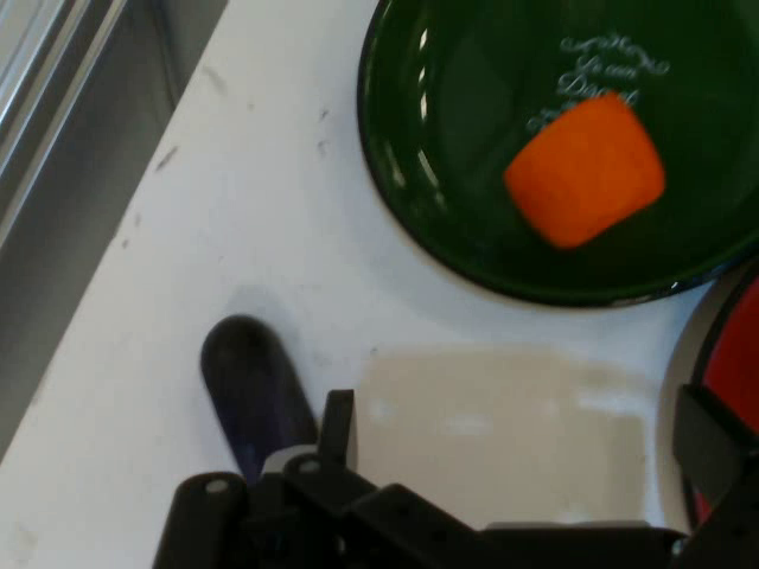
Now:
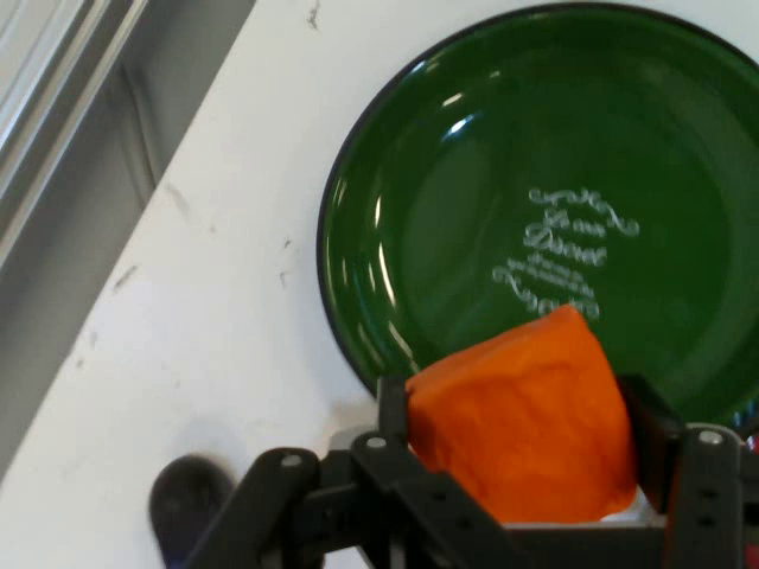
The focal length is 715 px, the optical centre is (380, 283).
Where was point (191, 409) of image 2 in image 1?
[237, 278]
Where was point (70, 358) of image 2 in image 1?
[115, 240]
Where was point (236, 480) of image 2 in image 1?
[284, 340]
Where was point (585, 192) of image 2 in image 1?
[616, 37]
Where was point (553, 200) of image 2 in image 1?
[584, 47]
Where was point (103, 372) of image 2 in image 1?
[149, 250]
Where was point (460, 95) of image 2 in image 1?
out of view
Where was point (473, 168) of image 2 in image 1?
[505, 24]
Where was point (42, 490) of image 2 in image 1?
[94, 365]
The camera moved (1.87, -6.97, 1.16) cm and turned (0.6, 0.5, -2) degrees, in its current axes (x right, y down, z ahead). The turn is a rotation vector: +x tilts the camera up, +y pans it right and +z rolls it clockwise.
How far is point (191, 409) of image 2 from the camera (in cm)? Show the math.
Same point in image 1: (237, 278)
Lens distortion: small
Corrected for the turn = (237, 278) rotated by (-0.6, -0.5, 2) degrees = (231, 280)
Parallax in y = 280 − 409 = -129 px
Pixels from centre = 280 − 283 = -3 px
Depth = (focal length × move down − pixels from centre × move ahead) / parallax = (715 × (-6.97) − (-3) × 1.16) / (-129) = (-4983.55 − (-3.48)) / (-129) = -4980.07 / (-129) = 38.6 cm
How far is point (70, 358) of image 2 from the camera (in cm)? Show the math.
Same point in image 1: (115, 240)
Lens distortion: small
Corrected for the turn = (115, 240) rotated by (-0.6, -0.5, 2) degrees = (110, 238)
Parallax in y = 238 − 358 = -120 px
Pixels from centre = 238 − 283 = -45 px
Depth = (focal length × move down − pixels from centre × move ahead) / parallax = (715 × (-6.97) − (-45) × 1.16) / (-120) = (-4983.55 − (-52.2)) / (-120) = -4931.35 / (-120) = 41.1 cm
